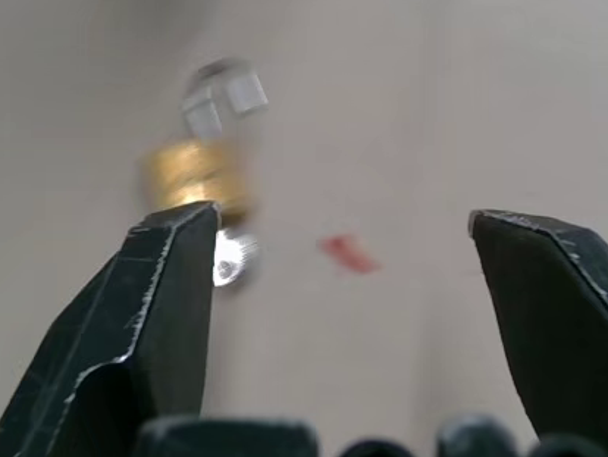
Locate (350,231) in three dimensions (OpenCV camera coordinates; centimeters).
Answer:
(1.3, 0.1, 16.4)

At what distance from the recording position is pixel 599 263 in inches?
2.85

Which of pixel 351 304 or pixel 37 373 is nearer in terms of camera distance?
pixel 37 373

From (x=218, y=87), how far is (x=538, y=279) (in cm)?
12.7

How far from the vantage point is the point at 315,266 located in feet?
0.51

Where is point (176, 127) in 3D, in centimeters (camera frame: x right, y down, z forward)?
(-3.8, -3.0, 17.1)

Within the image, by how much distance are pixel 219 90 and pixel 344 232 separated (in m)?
0.06

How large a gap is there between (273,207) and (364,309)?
1.50 inches

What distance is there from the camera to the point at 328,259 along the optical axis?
0.16 meters

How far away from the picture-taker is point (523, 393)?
8.7 cm

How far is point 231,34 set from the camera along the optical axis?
193 millimetres

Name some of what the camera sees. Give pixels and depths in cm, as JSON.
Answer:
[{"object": "padlock", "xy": [194, 174], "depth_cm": 16.1}]

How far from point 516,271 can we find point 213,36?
0.14 m

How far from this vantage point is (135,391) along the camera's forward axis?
6.3 centimetres

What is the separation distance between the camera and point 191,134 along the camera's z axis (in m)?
0.17

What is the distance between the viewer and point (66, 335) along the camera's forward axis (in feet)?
0.21
